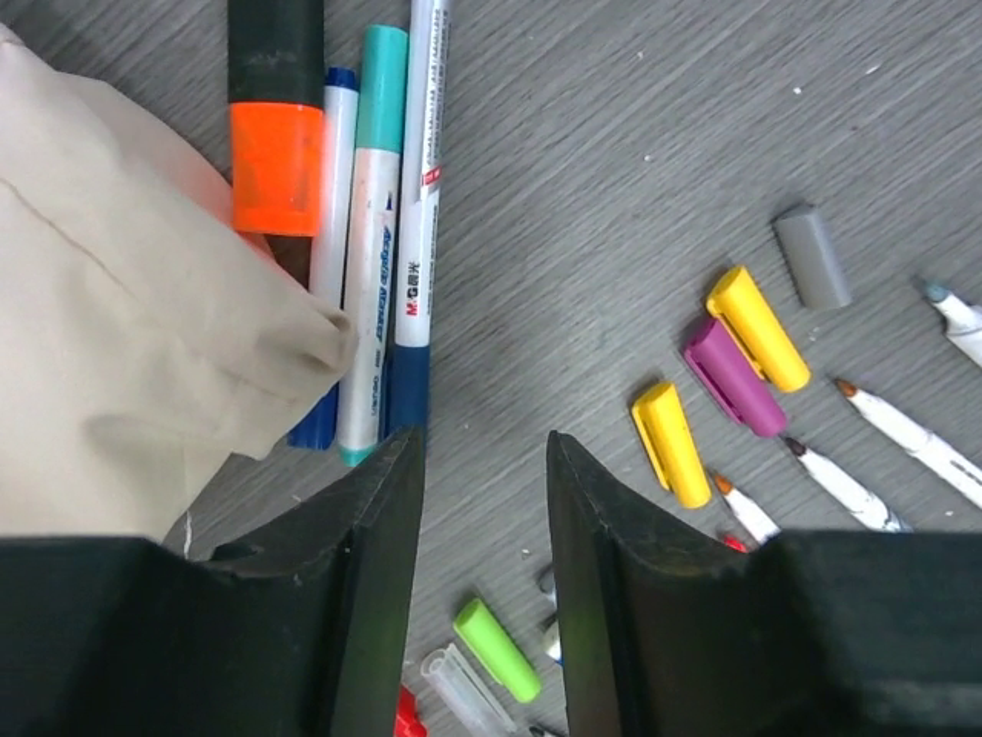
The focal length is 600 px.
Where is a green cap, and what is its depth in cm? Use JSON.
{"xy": [387, 45], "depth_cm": 15.3}
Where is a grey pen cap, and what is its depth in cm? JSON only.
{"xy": [809, 252], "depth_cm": 17.7}
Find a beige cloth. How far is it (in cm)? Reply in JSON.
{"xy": [161, 349], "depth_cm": 13.1}
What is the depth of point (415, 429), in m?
0.141
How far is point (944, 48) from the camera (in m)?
0.167
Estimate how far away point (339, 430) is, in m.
0.179
